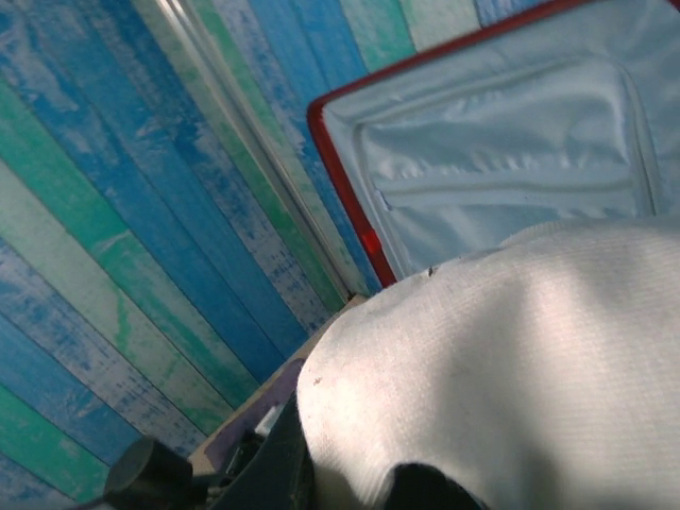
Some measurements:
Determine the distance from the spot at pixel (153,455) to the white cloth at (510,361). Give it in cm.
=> roughly 44.6 cm
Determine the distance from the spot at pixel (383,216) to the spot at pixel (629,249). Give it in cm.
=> roughly 49.8 cm
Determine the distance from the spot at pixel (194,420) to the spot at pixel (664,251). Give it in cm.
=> roughly 100.4 cm
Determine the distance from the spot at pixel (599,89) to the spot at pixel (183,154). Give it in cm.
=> roughly 73.0 cm
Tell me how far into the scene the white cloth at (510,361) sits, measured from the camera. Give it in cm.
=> roughly 7.0 cm
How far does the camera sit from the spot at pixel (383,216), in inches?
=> roughly 22.4 in
